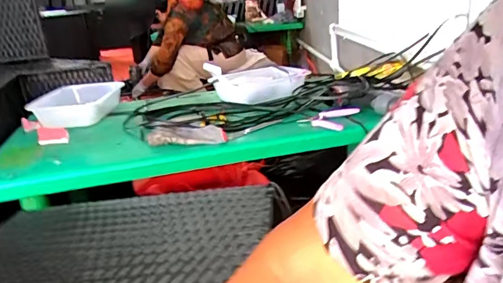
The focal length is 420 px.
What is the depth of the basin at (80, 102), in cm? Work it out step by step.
Edges: (24, 108), (120, 100)
Real size ≈ 28.7 cm
Apparent size = √((120 - 24)² + (108 - 100)²) = 96 px
Depth = focal length · real size / apparent size = 420 · 28.7 / 96 = 125.6 cm
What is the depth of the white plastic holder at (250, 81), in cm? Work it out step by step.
Edges: (203, 68), (310, 73)
Real size ≈ 33.6 cm
Apparent size = √((310 - 203)² + (73 - 68)²) = 107 px
Depth = focal length · real size / apparent size = 420 · 33.6 / 107 = 131.9 cm
